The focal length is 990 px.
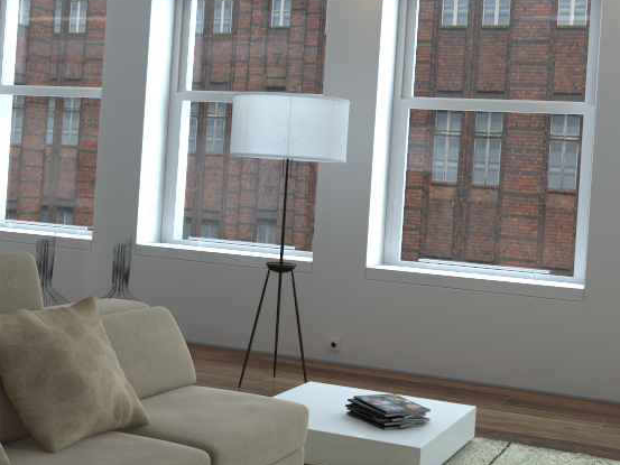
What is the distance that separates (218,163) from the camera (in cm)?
753

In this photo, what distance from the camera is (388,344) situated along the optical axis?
262 inches

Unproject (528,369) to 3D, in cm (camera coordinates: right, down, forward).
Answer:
(138, 86, 628)

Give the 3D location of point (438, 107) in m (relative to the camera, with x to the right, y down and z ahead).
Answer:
(0.89, -0.87, 6.80)

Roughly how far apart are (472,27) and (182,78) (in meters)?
2.32

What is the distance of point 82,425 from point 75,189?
16.8 ft

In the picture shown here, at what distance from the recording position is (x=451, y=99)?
680cm

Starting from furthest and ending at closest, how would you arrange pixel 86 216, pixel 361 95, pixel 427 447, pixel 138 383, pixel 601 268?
pixel 86 216 > pixel 361 95 > pixel 601 268 > pixel 427 447 > pixel 138 383

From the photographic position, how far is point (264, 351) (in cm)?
703

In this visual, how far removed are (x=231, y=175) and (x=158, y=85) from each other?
0.88 m

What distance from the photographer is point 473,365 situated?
6424mm

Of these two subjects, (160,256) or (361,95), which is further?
(160,256)

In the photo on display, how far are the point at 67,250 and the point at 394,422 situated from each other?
403 centimetres

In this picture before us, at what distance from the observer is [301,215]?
7261 mm

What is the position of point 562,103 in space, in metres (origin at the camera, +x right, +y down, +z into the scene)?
(1.67, -0.85, 6.49)

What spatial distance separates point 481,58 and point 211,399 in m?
3.72

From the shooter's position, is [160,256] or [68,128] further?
[68,128]

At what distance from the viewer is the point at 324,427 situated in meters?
4.37

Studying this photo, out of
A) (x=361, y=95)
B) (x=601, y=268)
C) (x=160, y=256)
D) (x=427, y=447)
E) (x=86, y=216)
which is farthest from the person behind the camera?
(x=86, y=216)

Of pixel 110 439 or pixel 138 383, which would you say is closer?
pixel 110 439

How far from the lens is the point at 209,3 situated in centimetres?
757

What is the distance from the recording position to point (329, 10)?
6.76 metres

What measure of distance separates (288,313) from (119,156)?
179cm
